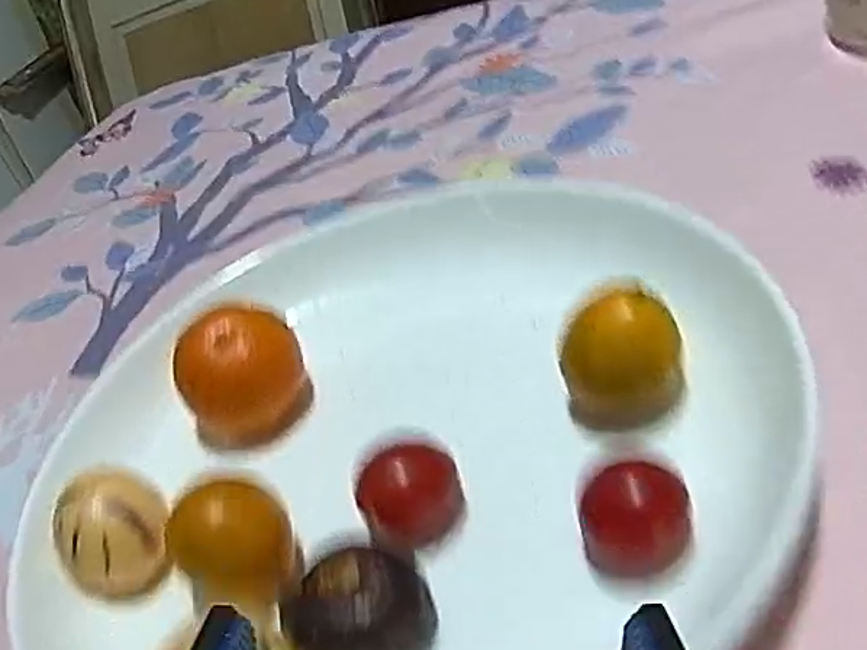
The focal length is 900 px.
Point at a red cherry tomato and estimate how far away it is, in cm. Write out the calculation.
Location: (634, 502)
Edge pixels: (635, 460), (635, 576)
Apparent span = 576 - 460 = 116 px
Real span ≈ 2.9 cm
Depth = focal length · real span / apparent span = 900 · 2.9 / 116 = 22.5 cm
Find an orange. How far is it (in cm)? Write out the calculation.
Location: (238, 372)
Edge pixels: (206, 312), (277, 433)
Apparent span = √((277 - 206)² + (433 - 312)²) = 140 px
Real span ≈ 5.0 cm
Depth = focal length · real span / apparent span = 900 · 5.0 / 140 = 32.1 cm
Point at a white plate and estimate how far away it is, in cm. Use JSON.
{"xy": [432, 306], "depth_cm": 34.5}
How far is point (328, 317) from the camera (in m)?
0.354
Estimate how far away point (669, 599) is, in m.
0.219
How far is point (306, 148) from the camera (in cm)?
53.1
